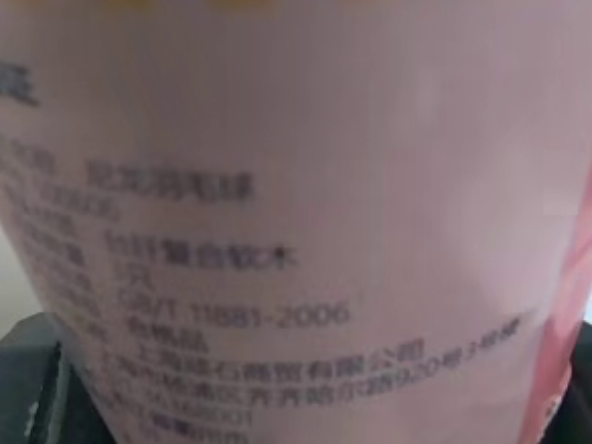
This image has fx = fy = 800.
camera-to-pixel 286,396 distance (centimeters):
5.5
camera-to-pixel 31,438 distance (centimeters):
6.0
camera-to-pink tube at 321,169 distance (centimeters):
5.3
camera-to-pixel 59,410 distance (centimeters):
6.3
